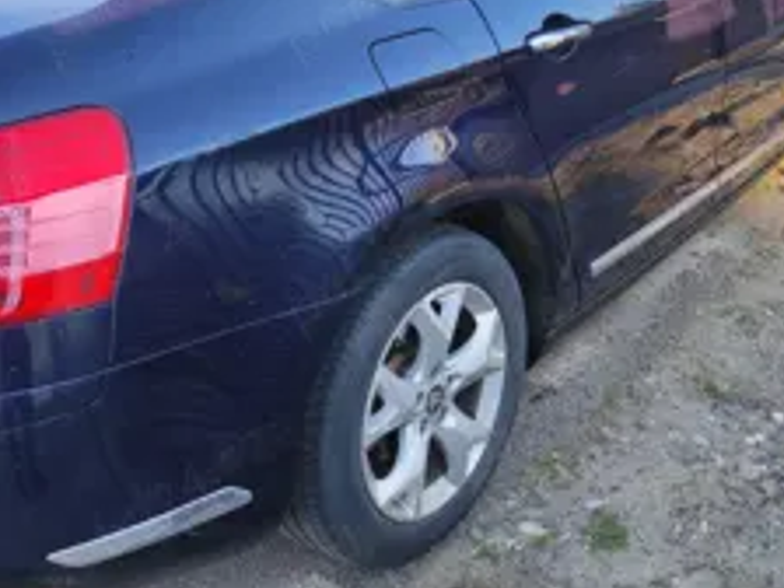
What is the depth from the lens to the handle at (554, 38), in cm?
193.4
